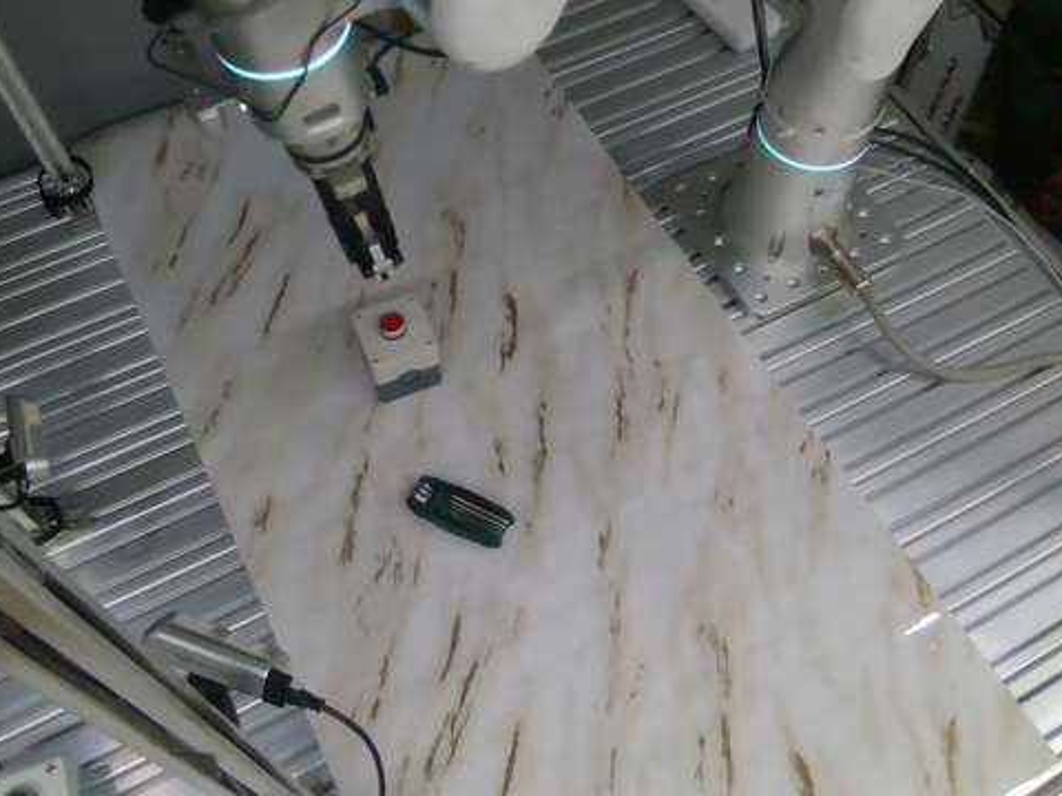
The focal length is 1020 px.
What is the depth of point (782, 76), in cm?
103.0
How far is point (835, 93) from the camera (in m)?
0.999
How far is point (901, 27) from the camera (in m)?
0.932
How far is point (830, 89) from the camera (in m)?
0.996
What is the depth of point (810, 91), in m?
1.009
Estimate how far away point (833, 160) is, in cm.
108.2
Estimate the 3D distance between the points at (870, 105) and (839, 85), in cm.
5.5
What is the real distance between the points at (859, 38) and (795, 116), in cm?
12.8
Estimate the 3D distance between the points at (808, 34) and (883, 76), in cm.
8.8
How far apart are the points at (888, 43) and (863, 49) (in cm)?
2.5
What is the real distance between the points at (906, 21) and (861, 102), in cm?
10.1
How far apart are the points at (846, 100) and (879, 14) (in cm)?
11.7
